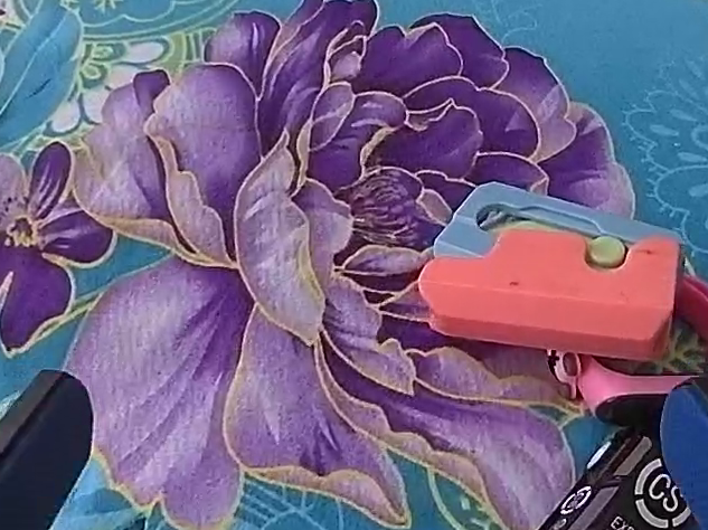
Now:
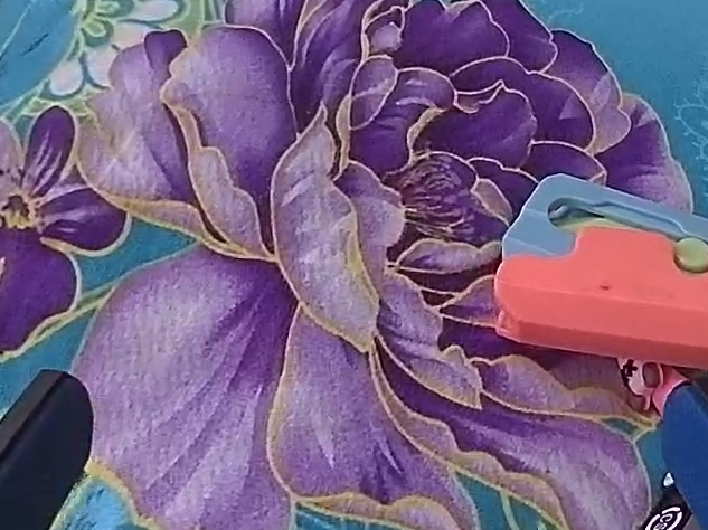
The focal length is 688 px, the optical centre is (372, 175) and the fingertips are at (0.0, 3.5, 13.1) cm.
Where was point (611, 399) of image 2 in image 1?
[540, 387]
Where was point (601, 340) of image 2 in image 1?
[519, 332]
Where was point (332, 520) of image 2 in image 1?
[275, 488]
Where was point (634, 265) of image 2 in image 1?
[547, 262]
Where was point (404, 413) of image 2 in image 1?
[342, 397]
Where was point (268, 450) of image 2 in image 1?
[224, 428]
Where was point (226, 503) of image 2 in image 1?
[186, 471]
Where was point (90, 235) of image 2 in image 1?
[82, 250]
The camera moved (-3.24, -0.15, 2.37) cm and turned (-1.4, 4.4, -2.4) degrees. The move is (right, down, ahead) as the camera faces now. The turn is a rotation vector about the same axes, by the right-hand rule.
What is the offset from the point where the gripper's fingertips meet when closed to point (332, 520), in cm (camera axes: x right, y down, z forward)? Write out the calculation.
In image 1: (275, 488)
Lens distortion: large, but it mostly cancels out here
With the camera's turn undone = (275, 488) rotated by (1.4, -4.4, 2.4) degrees = (209, 467)
Parallax in x = 209 - 332 = -123 px
Pixels from centre = 209 - 372 = -163 px
Depth = (focal length * move right - pixels from centre * move ahead) / parallax = (688 * (-3.24) - (-163) * 2.37) / (-123) = (-2229.12 - (-386.31)) / (-123) = -1842.81 / (-123) = 15.0 cm
Right of the camera ~ -1.0 cm
Down from the camera ~ 8.3 cm
From the fingertips = (right, down, depth) - fingertips = (-1.0, 8.3, 15.0) - (0.0, 3.5, 13.1) = (-1.0, 4.8, 1.9) cm
If I closed now, would that point be between the fingertips? no
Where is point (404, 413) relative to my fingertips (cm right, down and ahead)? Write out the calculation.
In image 1: (342, 397)
Lens distortion: small
With the camera's turn undone = (342, 397) rotated by (1.4, -4.4, 2.4) degrees = (280, 377)
Parallax in x = 280 - 404 = -124 px
Pixels from centre = 280 - 372 = -92 px
Depth = (focal length * move right - pixels from centre * move ahead) / parallax = (688 * (-3.24) - (-92) * 2.37) / (-124) = (-2229.12 - (-218.04)) / (-124) = -2011.08 / (-124) = 16.2 cm
Right of the camera ~ 0.8 cm
Down from the camera ~ 5.8 cm
From the fingertips = (right, down, depth) - fingertips = (0.8, 5.8, 16.2) - (0.0, 3.5, 13.1) = (0.8, 2.3, 3.1) cm
If I closed now, would that point be between the fingertips? no
